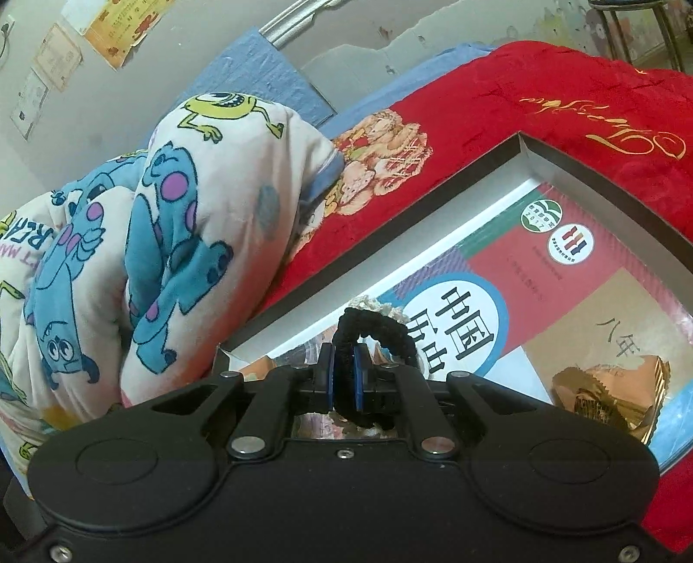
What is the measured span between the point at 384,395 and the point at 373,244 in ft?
0.500

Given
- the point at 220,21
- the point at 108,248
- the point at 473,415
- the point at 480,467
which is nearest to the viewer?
the point at 480,467

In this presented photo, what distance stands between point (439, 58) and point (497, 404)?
75.1cm

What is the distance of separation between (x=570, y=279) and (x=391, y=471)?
0.483ft

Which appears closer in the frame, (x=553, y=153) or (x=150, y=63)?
(x=553, y=153)

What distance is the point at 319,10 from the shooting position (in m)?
0.708

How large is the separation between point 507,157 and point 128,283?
40.6cm

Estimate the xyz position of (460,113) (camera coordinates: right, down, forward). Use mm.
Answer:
(140, -193, 341)

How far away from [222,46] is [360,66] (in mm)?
428

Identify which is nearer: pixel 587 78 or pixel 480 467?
pixel 480 467

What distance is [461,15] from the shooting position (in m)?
0.710

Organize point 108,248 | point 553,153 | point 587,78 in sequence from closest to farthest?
point 553,153
point 587,78
point 108,248

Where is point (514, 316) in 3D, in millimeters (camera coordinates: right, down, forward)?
(90, 23, 153)

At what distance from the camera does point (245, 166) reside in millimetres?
327

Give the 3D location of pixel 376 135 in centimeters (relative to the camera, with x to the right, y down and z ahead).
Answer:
(4.8, -20.9, 46.1)

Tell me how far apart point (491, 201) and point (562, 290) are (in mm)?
92

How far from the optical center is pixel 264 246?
0.341 metres

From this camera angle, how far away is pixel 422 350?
0.180 meters

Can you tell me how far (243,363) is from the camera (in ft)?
0.924

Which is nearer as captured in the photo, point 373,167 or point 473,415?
point 473,415

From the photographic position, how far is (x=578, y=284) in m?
0.135

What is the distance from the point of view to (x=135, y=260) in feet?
0.993

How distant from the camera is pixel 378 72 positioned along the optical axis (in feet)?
2.742
